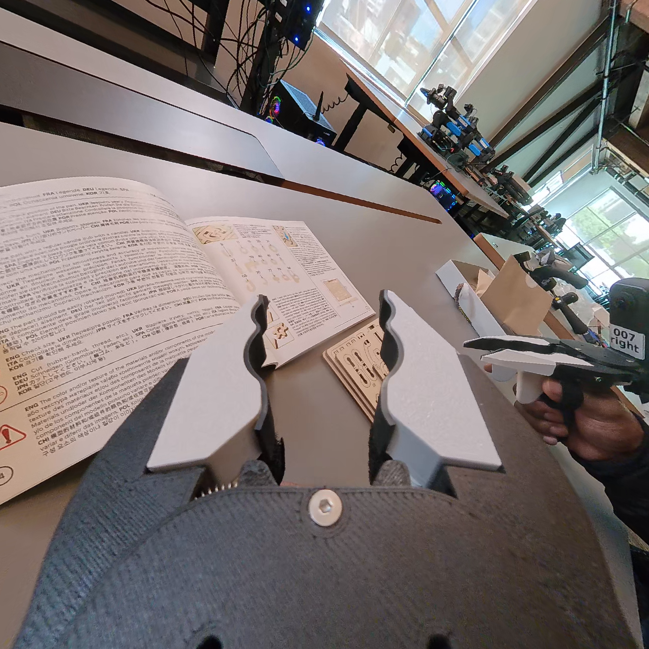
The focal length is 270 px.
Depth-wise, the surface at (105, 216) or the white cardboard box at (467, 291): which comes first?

the surface at (105, 216)

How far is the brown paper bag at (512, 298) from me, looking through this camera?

48.8 cm

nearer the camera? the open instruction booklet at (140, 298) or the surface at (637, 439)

the open instruction booklet at (140, 298)

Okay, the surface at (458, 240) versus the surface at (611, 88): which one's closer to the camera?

the surface at (458, 240)

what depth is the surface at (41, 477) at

10.2 cm

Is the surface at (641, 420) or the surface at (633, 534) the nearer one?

the surface at (641, 420)

